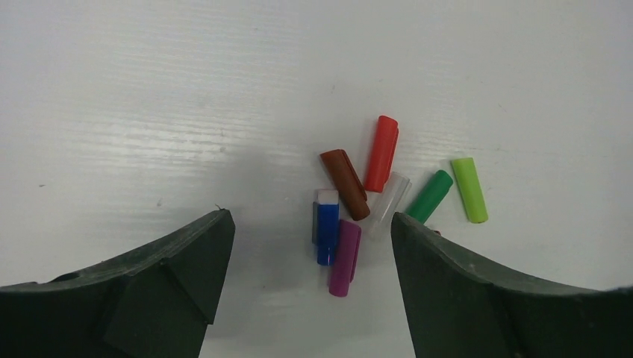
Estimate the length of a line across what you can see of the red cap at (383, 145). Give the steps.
True size ~ 4.1 cm
Edge pixels: (374, 191), (390, 118)
Apparent size = sqrt((390 - 374)**2 + (191 - 118)**2) = 75 px
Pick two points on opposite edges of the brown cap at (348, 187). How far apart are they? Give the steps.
True size ~ 4.1 cm
Edge pixels: (330, 150), (364, 217)
Apparent size = sqrt((364 - 330)**2 + (217 - 150)**2) = 75 px
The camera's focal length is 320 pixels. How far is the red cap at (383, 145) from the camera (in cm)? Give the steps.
Distance from the camera = focal length * true size / apparent size = 320 * 4.1 / 75 = 17.5 cm
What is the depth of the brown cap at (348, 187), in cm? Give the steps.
Distance from the camera = focal length * true size / apparent size = 320 * 4.1 / 75 = 17.5 cm
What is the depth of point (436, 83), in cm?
19.4
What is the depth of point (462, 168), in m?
0.191
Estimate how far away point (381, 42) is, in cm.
18.4
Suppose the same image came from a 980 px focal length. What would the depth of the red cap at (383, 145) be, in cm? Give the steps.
Distance from the camera = focal length * true size / apparent size = 980 * 4.1 / 75 = 53.6 cm
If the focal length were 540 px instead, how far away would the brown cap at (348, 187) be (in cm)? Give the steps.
Distance from the camera = focal length * true size / apparent size = 540 * 4.1 / 75 = 29.5 cm
